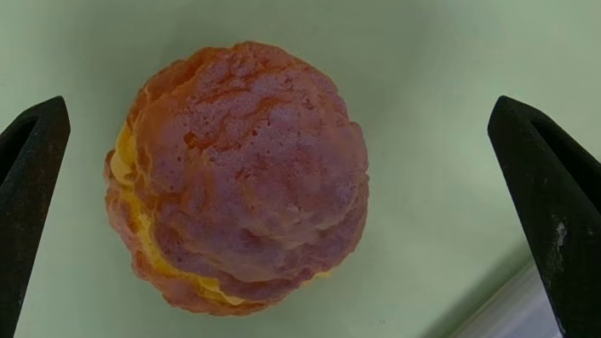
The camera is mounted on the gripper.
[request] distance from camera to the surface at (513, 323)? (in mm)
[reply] about 185 mm
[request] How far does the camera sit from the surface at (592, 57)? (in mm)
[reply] about 189 mm
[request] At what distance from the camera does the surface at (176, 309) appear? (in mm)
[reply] about 188 mm
